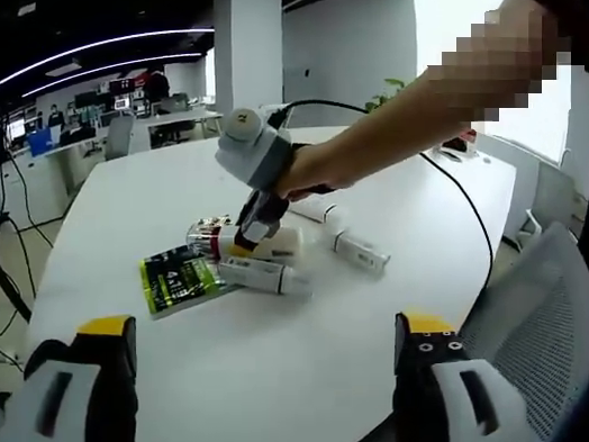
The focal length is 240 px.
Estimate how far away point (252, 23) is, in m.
2.32
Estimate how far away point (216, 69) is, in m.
2.83
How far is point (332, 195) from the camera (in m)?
0.54
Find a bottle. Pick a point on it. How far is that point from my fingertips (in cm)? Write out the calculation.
Where the fingertips would meet: pixel (262, 300), depth ≈ 12.4 cm
Bottle: pixel (243, 271), depth ≈ 28.6 cm
Forward = object depth - fingertip depth = 28.6 - 12.4 = 16.2 cm
Right of the fingertips ≈ -2.7 cm
Down from the fingertips ≈ 2.6 cm
Straight-line distance = √(forward² + right² + down²) = √(16.2² + (-2.7)² + 2.6²) = 16.6 cm
